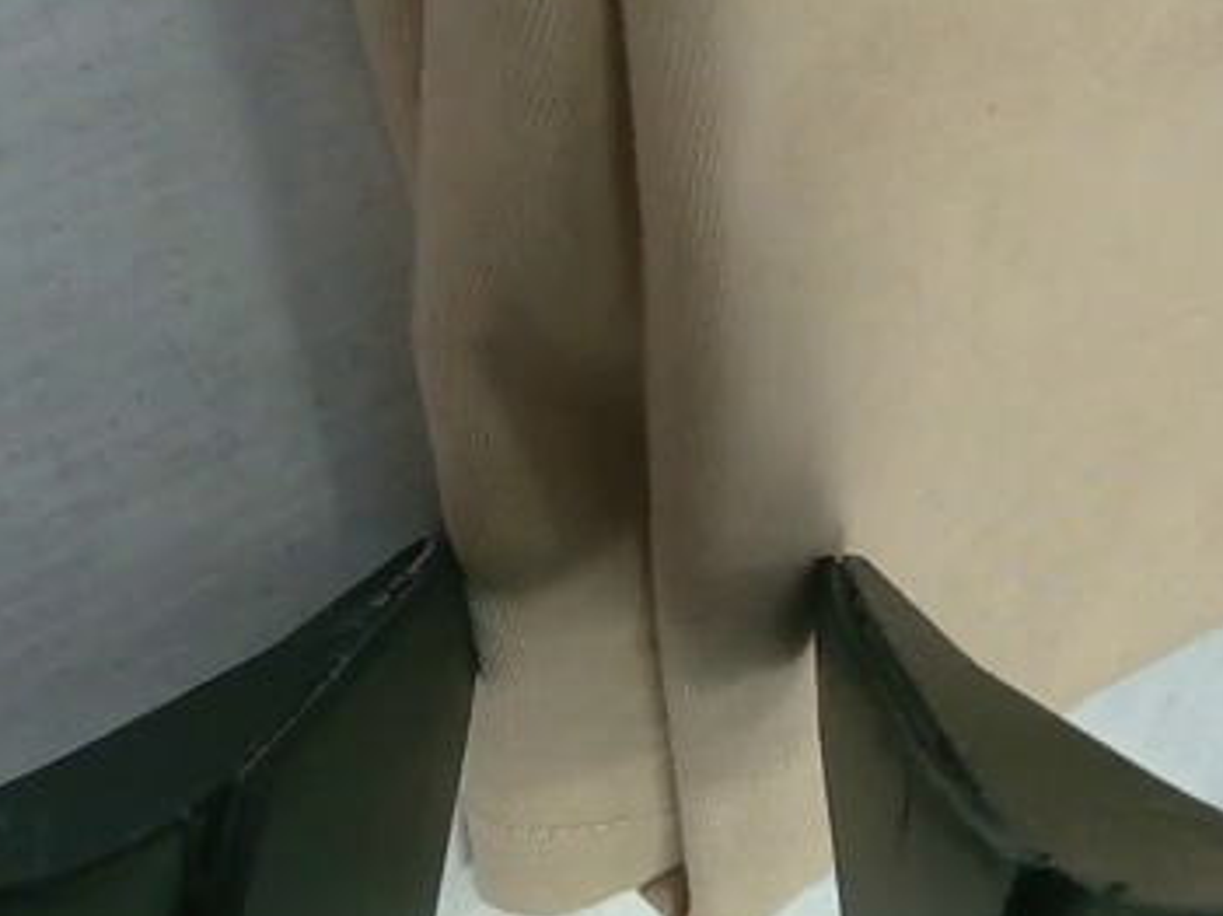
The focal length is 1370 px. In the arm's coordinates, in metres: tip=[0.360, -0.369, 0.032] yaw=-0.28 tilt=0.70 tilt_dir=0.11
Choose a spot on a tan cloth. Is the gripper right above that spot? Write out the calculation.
Tan cloth: at (1036, 64)
Spot straight below the gripper: (636, 576)
Error right in the image ≈ 0.056 m
Error up in the image ≈ 0.045 m
Image right, in the arm's axes = (cos(yaw), sin(yaw)) = (cos(-0.28), sin(-0.28)) = (0.961, -0.276)
Image up, in the arm's axes = (-sin(yaw), cos(yaw)) = (0.276, 0.961)
Move = error right × image right + error up × image up = 0.056 × (0.961, -0.276) + 0.045 × (0.276, 0.961) = (0.066, 0.028) m
New position = tip + move = (0.360, -0.369) + (0.066, 0.028) = (0.426, -0.341) m
Length of the move = √(0.066² + 0.028²) = 0.072 m
Lined up (within 0.02 m)? 0.072 ≥ 0.02, so no
